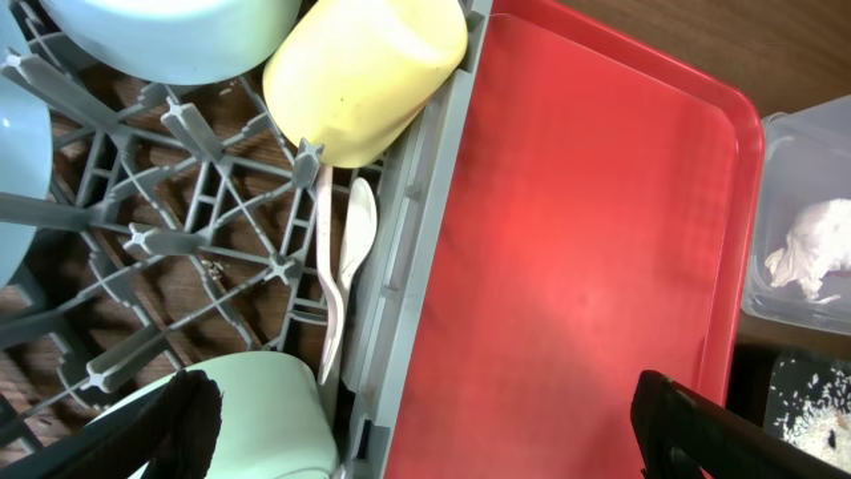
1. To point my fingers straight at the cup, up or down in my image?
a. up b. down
a
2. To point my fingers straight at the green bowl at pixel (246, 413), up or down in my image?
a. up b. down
b
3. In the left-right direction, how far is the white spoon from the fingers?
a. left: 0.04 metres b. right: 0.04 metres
a
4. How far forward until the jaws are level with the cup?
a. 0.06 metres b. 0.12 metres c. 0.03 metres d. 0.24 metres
b
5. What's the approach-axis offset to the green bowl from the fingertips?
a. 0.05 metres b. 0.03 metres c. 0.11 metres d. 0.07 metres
a
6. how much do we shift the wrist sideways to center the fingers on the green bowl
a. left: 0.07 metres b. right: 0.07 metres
a
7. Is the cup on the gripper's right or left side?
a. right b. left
b
